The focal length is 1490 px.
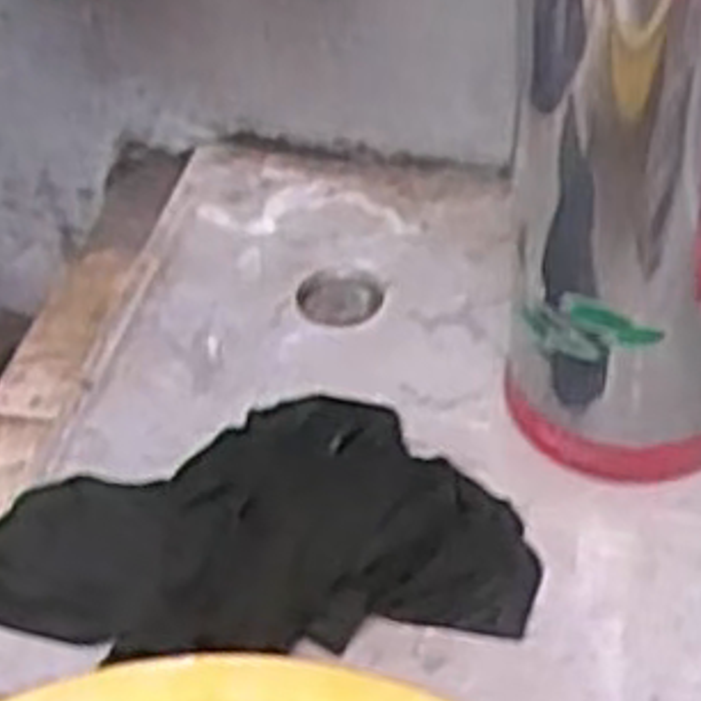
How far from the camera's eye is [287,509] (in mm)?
694

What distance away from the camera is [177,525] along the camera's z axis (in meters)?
0.693

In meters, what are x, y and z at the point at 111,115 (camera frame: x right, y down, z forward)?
(-0.152, -0.150, 0.970)

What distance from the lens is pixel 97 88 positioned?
0.961 meters

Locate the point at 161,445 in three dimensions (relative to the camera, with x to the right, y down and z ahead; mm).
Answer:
(-96, 49, 778)

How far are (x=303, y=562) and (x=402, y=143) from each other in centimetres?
33.4

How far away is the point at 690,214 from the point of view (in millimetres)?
648

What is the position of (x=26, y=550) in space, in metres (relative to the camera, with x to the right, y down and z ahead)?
(-0.153, 0.095, 0.724)

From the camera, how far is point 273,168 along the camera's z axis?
0.934 m

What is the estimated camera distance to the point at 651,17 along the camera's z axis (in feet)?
1.914

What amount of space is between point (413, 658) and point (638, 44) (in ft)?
0.960

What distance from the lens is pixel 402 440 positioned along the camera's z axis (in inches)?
29.93

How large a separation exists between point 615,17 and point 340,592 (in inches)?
11.03

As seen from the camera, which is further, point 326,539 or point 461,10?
point 461,10

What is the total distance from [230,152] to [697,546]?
0.401 meters

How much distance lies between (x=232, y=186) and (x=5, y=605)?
32.0 cm

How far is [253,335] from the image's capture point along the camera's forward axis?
2.746 feet

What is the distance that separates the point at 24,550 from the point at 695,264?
0.343m

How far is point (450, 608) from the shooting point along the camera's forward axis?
682 mm
